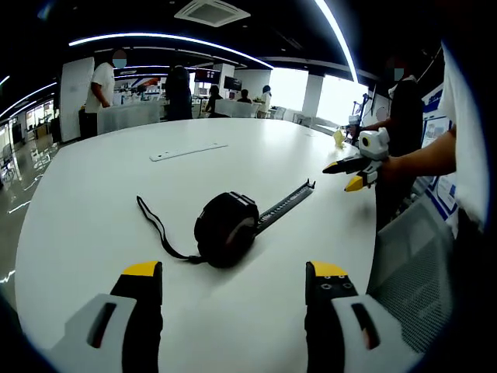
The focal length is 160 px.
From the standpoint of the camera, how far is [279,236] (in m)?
0.257

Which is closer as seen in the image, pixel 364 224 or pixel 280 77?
pixel 364 224

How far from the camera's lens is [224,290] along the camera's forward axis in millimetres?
167

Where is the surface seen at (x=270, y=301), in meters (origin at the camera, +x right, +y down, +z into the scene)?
(0.033, 0.134, 0.160)

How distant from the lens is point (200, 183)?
0.361 m

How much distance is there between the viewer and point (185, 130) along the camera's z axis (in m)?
0.760

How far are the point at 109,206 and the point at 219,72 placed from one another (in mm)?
4171

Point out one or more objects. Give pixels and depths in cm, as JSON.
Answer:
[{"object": "case", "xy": [226, 228], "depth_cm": 17.1}]

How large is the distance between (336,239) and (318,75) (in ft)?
20.470

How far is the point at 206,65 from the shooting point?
5613 millimetres

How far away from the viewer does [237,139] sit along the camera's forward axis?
0.721 meters

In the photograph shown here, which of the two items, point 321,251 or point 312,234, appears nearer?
point 321,251

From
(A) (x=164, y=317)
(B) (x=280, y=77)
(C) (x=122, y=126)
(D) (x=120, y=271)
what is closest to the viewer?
(A) (x=164, y=317)

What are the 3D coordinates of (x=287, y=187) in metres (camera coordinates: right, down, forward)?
(0.113, -0.004, 0.401)

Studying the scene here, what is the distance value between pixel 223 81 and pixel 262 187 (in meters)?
4.538

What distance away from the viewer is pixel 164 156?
17.93 inches

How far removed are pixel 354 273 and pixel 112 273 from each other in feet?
1.172

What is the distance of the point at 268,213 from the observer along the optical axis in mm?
294
